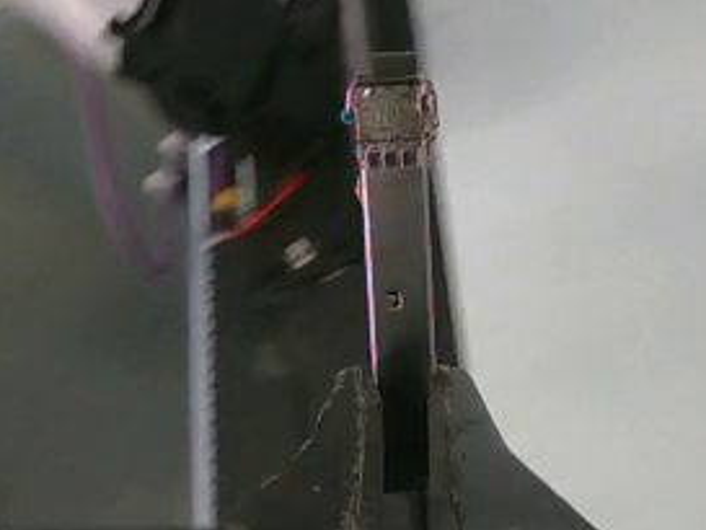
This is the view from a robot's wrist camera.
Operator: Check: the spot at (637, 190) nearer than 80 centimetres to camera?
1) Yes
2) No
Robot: 1
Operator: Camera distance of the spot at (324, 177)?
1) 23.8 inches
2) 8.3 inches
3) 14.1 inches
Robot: 1
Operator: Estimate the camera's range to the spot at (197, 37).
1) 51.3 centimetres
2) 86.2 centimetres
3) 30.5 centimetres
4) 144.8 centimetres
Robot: 1
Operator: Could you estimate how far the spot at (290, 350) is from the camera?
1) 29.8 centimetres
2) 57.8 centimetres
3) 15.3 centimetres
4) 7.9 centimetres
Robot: 2
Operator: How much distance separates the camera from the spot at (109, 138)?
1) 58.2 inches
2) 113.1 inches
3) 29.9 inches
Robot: 3
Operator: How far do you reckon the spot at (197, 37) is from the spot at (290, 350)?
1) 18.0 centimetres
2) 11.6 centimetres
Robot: 1
